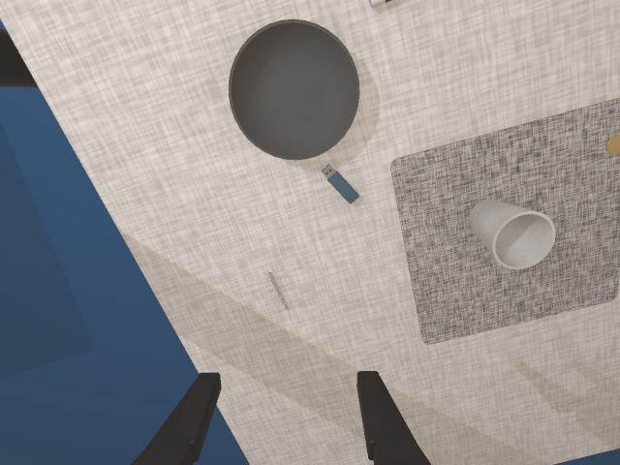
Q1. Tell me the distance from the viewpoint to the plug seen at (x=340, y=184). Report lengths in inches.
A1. 16.3

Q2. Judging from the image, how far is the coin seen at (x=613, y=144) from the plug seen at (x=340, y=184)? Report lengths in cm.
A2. 31.8

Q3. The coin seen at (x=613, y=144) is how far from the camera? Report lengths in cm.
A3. 41.5

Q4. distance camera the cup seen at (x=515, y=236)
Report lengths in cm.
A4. 41.8

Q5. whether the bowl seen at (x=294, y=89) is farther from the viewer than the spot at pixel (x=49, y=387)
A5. nope

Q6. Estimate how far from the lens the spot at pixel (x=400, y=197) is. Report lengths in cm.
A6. 43.0

